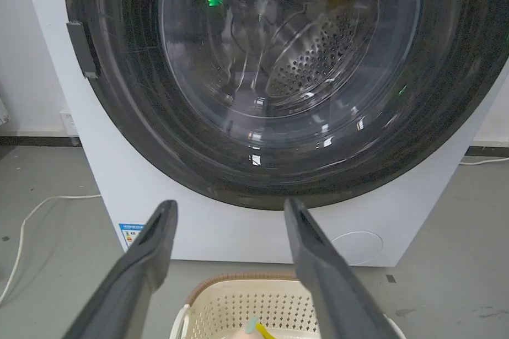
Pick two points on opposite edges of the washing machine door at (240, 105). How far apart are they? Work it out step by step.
Physical size ~ 46.7 cm
Opposite edges: (102, 105), (478, 105)
Size in pixels = 478 - 102 = 376 px
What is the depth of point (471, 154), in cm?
97.8
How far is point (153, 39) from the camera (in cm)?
33.9
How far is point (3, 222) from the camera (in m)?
0.76
